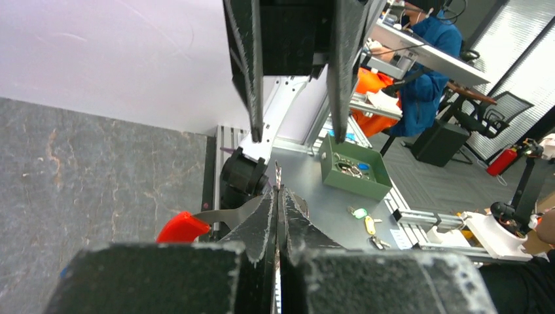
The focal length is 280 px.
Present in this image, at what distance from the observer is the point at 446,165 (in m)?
3.225

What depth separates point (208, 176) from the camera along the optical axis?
68.0 centimetres

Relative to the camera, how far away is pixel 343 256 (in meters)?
0.032

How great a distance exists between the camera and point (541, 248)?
767mm

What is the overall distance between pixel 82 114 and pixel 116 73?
0.132m

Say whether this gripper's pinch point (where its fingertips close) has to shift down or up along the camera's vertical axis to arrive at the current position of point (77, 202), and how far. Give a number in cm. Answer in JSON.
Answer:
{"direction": "down", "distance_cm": 6.4}

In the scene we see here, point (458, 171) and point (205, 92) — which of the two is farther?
point (458, 171)

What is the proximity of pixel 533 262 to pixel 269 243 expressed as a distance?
3.535ft

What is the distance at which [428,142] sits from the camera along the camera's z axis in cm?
293.5

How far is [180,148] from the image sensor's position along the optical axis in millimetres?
723

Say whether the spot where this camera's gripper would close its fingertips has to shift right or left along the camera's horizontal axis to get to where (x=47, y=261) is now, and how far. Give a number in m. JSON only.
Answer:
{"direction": "left", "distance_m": 0.354}

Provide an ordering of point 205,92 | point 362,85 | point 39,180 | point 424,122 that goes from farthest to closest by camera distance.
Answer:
point 424,122 > point 362,85 > point 205,92 > point 39,180

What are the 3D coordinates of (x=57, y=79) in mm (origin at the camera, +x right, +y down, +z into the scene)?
(-551, -192, 688)

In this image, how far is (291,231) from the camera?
8.8 cm

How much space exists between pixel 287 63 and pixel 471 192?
3.334m

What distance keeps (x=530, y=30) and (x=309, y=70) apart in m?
4.725

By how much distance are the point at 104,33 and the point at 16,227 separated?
44.5cm

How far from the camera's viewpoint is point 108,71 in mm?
696

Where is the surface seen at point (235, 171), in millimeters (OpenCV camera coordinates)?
(-88, 27, 535)

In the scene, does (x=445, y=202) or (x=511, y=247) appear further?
(x=445, y=202)

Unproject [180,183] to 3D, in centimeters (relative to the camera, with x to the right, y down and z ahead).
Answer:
(-22.9, 5.8, 63.4)

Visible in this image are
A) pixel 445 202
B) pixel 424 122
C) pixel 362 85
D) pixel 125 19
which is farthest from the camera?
pixel 445 202

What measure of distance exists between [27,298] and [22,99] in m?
0.516

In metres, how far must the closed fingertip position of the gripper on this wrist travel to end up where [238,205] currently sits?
0.463

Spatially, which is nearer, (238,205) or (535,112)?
(238,205)

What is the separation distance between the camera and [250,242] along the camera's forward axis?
0.078 m

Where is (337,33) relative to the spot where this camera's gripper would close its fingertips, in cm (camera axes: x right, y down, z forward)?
(3.3, -8.9, 1.0)
